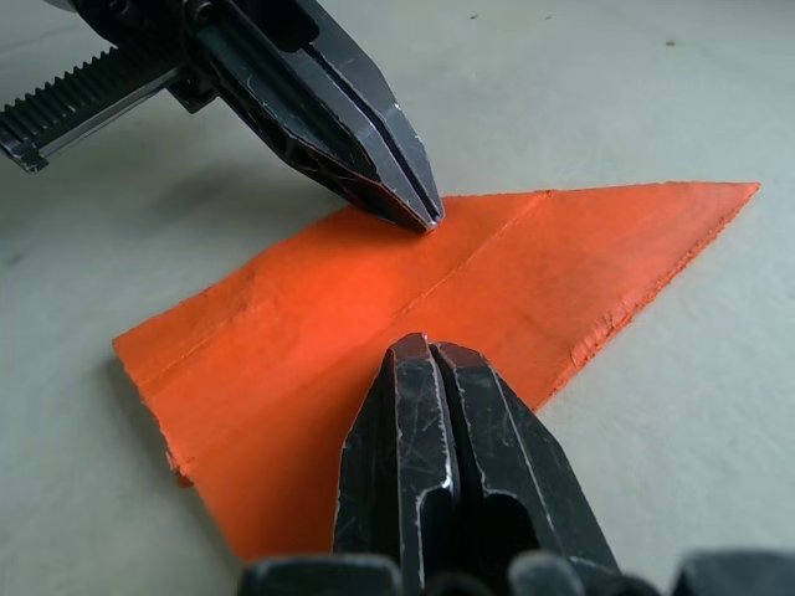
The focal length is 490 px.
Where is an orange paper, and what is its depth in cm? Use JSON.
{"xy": [252, 375], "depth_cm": 10.7}
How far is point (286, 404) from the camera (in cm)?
10.3
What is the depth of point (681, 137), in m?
0.146
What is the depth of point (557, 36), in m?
0.189
